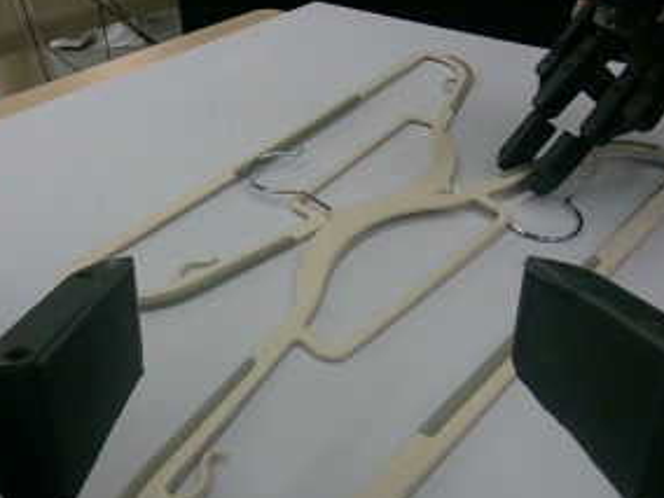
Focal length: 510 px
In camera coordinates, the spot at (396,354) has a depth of 23.2 cm.
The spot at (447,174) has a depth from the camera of 34.2 cm.
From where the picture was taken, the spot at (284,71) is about 47.8 cm away.
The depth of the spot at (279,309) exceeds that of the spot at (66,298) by 17.3 cm.
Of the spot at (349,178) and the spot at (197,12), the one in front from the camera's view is the spot at (349,178).
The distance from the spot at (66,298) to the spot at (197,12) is 149.1 cm.
